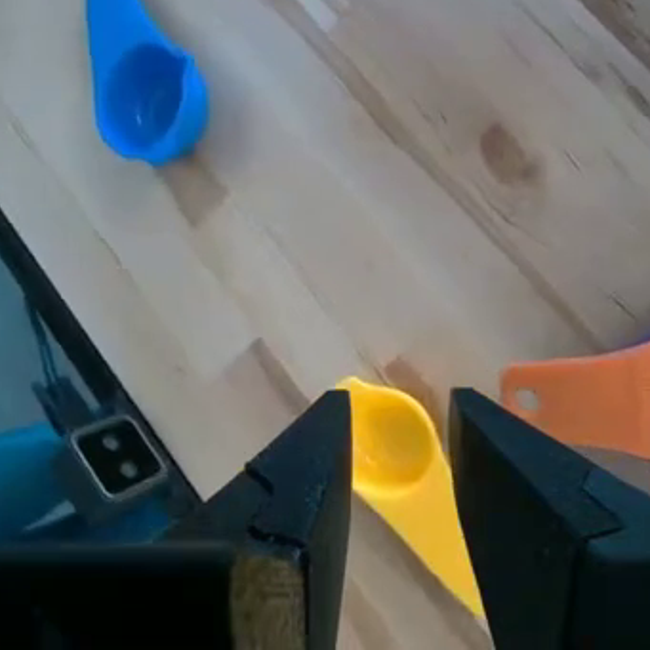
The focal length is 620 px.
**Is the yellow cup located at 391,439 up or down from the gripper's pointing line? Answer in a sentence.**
In the gripper's frame, the vertical direction toward the yellow cup located at 391,439 is down.

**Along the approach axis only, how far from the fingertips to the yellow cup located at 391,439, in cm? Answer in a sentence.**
Only counting the approach direction, the yellow cup located at 391,439 is forward of the fingertip plane by 16.5 cm.

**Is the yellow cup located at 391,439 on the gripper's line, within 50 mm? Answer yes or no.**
No.

